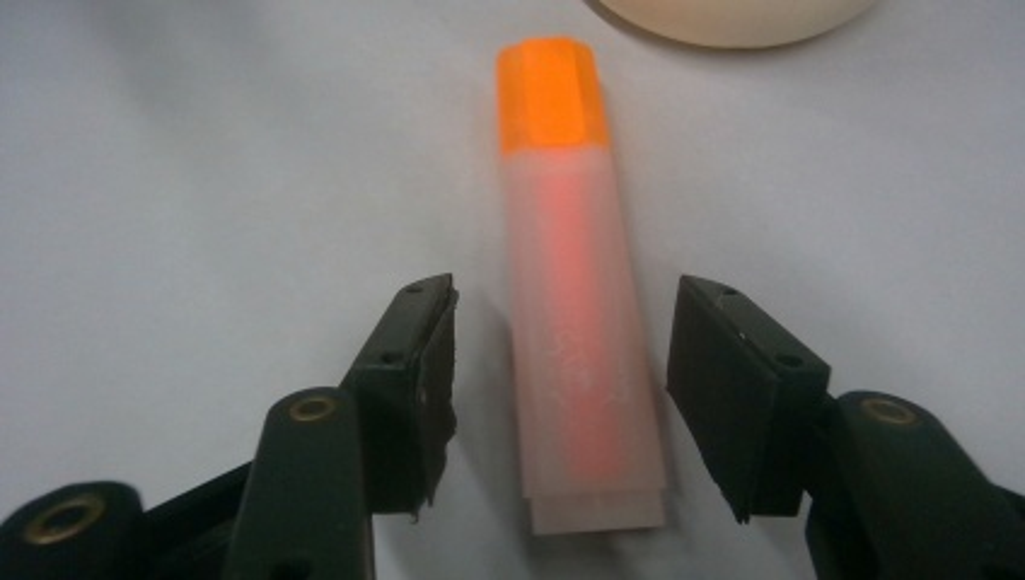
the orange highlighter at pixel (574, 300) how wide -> around 1.0 in
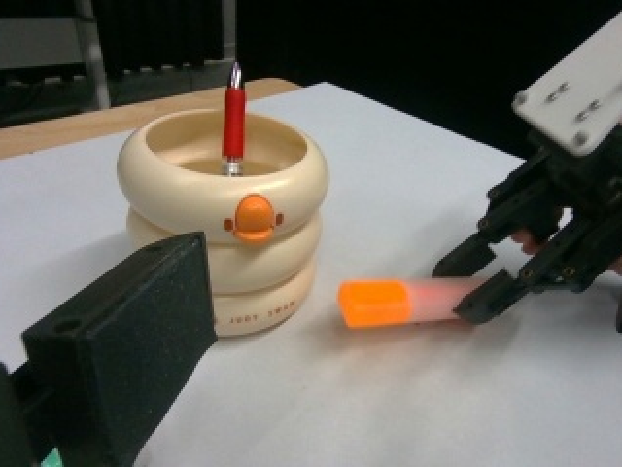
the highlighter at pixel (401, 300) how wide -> around 1.0 in
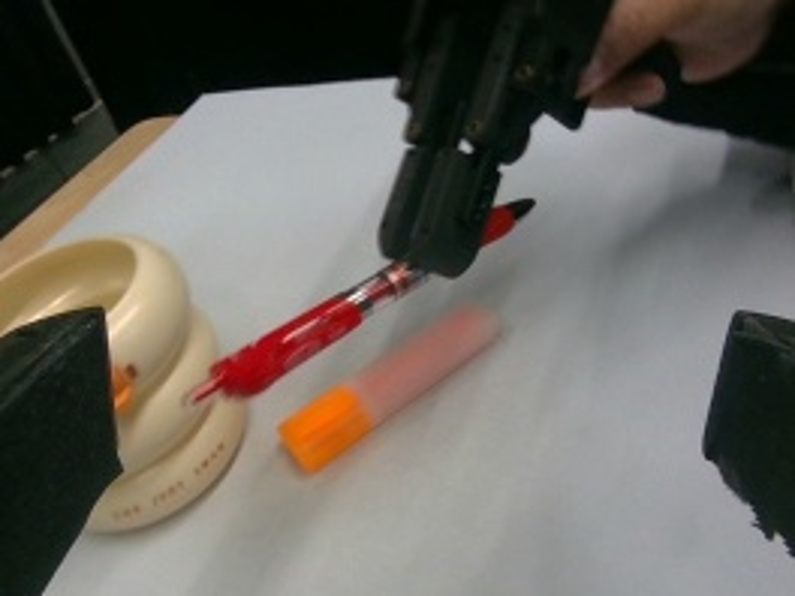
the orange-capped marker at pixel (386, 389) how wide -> around 0.9 in
